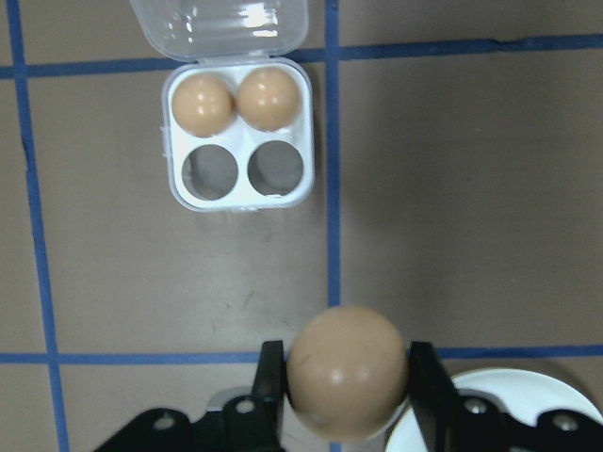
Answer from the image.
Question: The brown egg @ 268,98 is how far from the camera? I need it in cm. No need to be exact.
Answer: 28

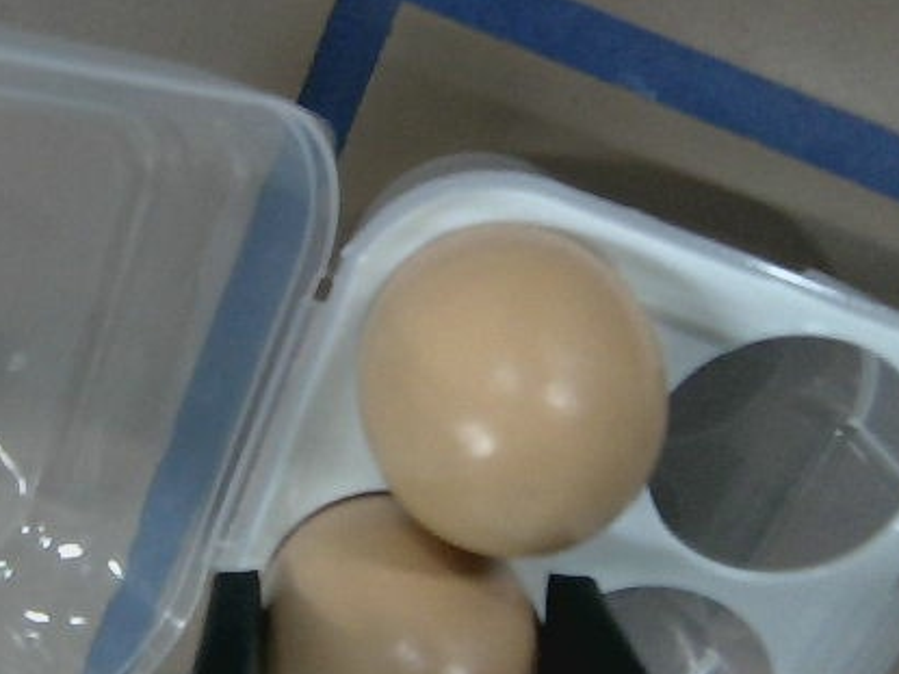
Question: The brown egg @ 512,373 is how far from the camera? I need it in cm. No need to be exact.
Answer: 12

